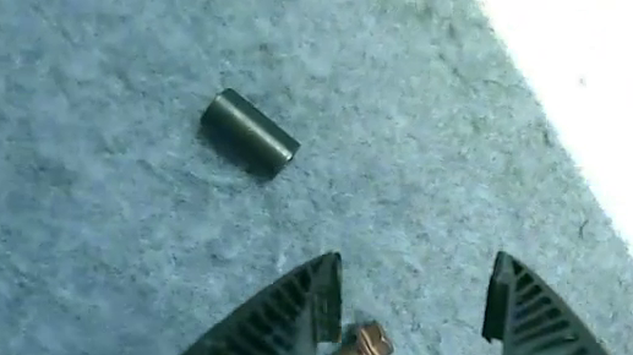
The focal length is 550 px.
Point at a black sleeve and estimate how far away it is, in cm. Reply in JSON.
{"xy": [250, 132], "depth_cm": 20.3}
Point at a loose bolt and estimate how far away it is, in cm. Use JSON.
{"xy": [353, 354], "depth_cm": 21.6}
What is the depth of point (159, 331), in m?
0.21
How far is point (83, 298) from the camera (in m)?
0.21
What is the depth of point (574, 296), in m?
0.24
